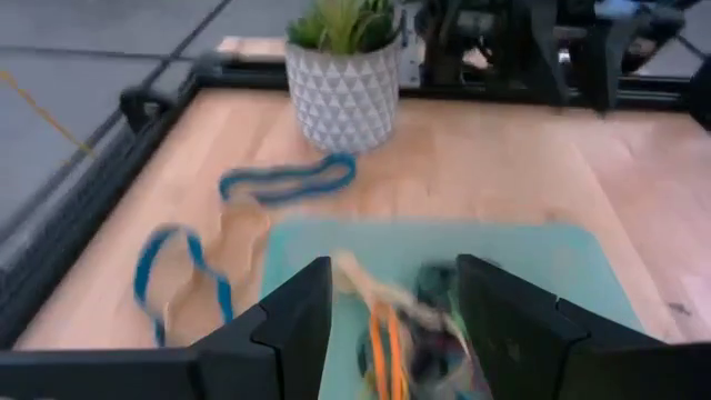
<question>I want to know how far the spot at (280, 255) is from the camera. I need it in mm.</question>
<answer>284 mm</answer>
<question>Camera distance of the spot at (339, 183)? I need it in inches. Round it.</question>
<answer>16 in</answer>
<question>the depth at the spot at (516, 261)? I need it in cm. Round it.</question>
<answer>31 cm</answer>
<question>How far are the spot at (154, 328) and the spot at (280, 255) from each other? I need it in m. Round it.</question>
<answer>0.12 m</answer>
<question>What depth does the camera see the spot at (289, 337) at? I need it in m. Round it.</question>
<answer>0.06 m</answer>
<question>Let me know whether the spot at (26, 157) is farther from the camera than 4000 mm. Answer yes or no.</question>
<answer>no</answer>
